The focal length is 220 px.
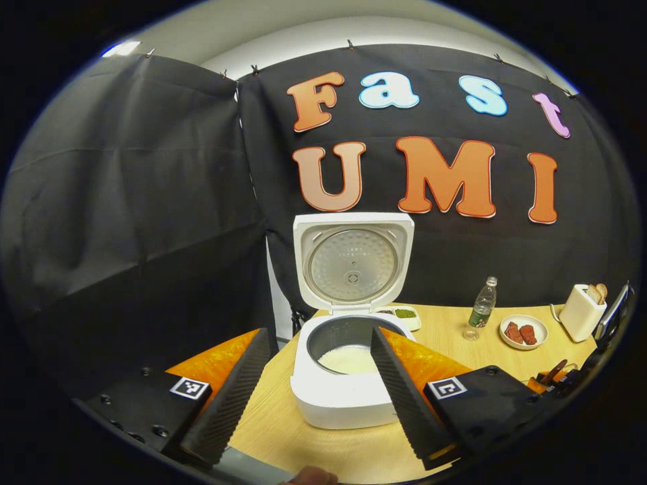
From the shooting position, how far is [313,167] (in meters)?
0.883

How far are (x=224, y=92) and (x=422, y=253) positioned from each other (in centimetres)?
133.4

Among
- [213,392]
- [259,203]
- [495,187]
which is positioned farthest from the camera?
[259,203]

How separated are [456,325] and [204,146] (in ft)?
4.015

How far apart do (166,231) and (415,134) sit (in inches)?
35.90

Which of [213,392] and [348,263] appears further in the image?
[348,263]

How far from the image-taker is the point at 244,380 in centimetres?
8.6

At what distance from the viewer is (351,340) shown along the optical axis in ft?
1.649

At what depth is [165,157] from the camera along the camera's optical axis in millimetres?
536

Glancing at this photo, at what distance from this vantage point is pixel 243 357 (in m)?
0.097

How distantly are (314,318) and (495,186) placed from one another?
744mm

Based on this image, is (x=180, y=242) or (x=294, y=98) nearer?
(x=180, y=242)

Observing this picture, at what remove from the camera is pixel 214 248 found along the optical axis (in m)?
0.747

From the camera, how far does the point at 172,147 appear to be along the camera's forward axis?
22.05 inches

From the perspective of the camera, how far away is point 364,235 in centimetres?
42.3

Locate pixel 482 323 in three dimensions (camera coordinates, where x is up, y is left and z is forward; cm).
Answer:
(-26.0, -45.7, 45.0)

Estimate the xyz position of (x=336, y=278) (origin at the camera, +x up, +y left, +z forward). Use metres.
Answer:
(-0.092, -0.030, 0.478)
